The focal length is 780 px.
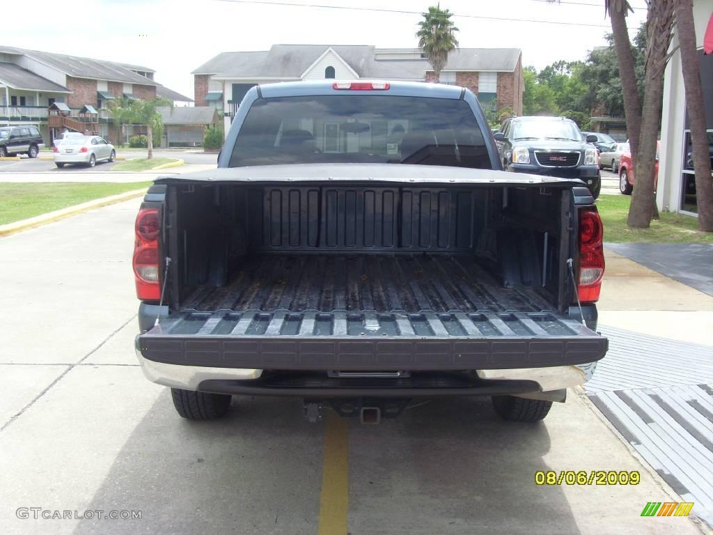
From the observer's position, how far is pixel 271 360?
3.37 meters

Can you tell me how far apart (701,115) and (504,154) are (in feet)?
20.2

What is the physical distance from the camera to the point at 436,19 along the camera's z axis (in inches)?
1976

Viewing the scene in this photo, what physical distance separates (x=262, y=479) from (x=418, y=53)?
218 ft

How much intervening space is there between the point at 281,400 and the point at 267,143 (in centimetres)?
185

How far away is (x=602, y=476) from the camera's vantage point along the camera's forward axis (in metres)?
4.27

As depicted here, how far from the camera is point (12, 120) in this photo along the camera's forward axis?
5994cm

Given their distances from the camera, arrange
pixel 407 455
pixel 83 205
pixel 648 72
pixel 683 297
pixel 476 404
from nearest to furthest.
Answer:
pixel 407 455 → pixel 476 404 → pixel 683 297 → pixel 648 72 → pixel 83 205

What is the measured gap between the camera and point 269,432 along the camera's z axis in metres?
4.80

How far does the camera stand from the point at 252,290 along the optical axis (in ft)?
15.1

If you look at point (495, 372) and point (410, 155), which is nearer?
point (495, 372)

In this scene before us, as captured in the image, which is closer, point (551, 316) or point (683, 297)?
point (551, 316)

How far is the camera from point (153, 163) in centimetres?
3681

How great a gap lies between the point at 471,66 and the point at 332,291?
198 ft

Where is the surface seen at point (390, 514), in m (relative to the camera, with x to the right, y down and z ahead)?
(0.16, 1.20, 3.80)

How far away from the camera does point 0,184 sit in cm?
2397

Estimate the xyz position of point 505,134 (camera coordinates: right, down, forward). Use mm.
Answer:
(3751, -3331, 19656)

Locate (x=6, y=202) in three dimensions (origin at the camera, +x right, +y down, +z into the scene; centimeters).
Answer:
(-791, -147, 1769)

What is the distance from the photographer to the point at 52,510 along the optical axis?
3789 mm

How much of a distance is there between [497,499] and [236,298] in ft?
5.77

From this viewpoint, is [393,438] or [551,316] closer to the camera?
[551,316]

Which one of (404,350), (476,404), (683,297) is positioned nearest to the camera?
(404,350)

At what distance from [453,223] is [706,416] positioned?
2096 millimetres
